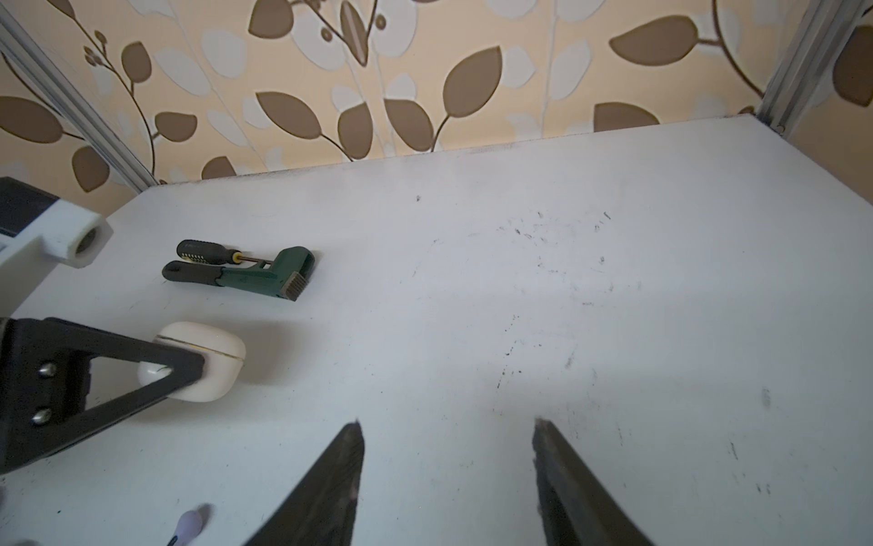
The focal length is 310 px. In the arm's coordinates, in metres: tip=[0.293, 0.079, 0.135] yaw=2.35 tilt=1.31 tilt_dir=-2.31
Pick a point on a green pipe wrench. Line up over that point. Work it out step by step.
Green pipe wrench: at (264, 276)
Going straight down, the gripper lands at: (487, 531)
Gap right in the picture ≈ -0.231 m
Gap up in the picture ≈ 0.216 m
Picture right, in the arm's axes = (cos(yaw), sin(yaw)) = (cos(2.35), sin(2.35)) = (-0.703, 0.711)
Picture up, in the arm's axes = (-sin(yaw), cos(yaw)) = (-0.711, -0.703)
Move = gap right × picture right + gap up × picture up = -0.231 × (-0.703, 0.711) + 0.216 × (-0.711, -0.703) = (0.009, -0.316) m
Target = tip + move = (0.293, 0.079) + (0.009, -0.316) = (0.302, -0.237) m
Length of the move = √(0.009² + (-0.316)²) = 0.316 m
Lined up before moving (within 0.02 m)? 0.316 ≥ 0.02, so no
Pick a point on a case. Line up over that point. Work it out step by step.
Case: at (208, 359)
Going straight down, the gripper lands at: (487, 531)
Gap right in the picture ≈ -0.182 m
Gap up in the picture ≈ 0.082 m
Picture right, in the arm's axes = (cos(yaw), sin(yaw)) = (cos(2.35), sin(2.35)) = (-0.703, 0.711)
Picture up, in the arm's axes = (-sin(yaw), cos(yaw)) = (-0.711, -0.703)
Move = gap right × picture right + gap up × picture up = -0.182 × (-0.703, 0.711) + 0.082 × (-0.711, -0.703) = (0.070, -0.187) m
Target = tip + move = (0.293, 0.079) + (0.070, -0.187) = (0.363, -0.108) m
Length of the move = √(0.070² + (-0.187)²) = 0.200 m
Lined up before moving (within 0.02 m)? 0.200 ≥ 0.02, so no
